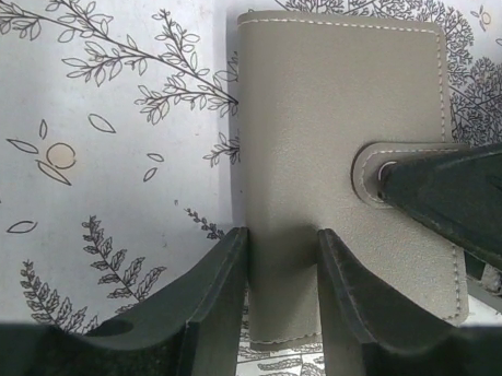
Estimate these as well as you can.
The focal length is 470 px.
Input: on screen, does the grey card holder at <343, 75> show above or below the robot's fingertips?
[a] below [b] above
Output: b
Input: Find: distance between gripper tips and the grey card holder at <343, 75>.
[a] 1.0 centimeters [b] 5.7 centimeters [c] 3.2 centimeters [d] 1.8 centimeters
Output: b
